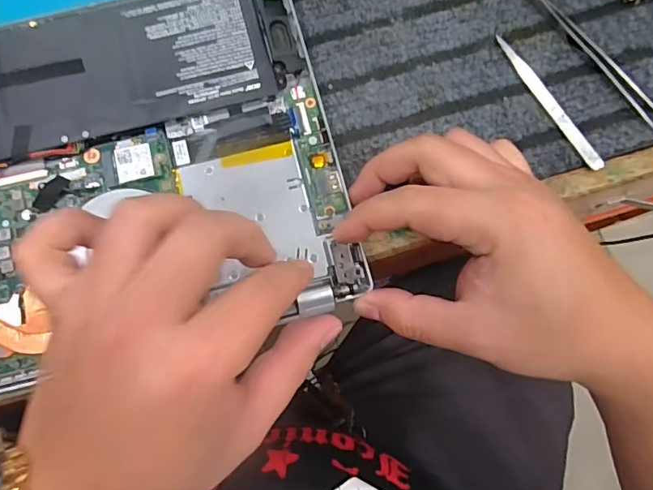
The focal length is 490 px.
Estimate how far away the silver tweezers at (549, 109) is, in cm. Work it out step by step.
Edges: (496, 36), (600, 170)
True span parallel to the image plane ≈ 10.4 cm
Span in pixels = √((600 - 496)² + (170 - 36)²) = 170 px
Depth = focal length × true span / span in pixels = 490 × 10.4 / 170 = 30.0 cm
